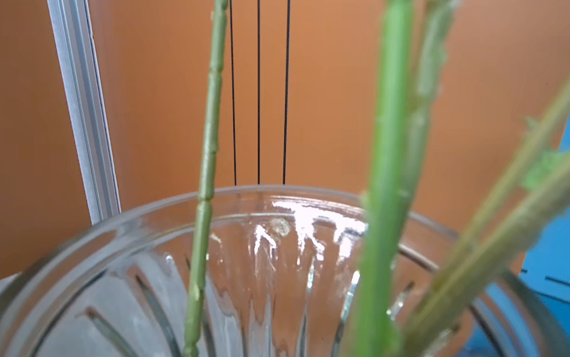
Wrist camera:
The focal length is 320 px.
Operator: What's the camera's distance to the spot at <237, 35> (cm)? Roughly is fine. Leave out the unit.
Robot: 34
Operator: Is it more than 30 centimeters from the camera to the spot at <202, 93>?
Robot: yes
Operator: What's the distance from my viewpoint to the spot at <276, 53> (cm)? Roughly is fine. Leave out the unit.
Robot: 31
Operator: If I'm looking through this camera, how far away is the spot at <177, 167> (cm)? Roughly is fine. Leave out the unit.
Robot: 45
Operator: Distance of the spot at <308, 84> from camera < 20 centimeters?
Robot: no
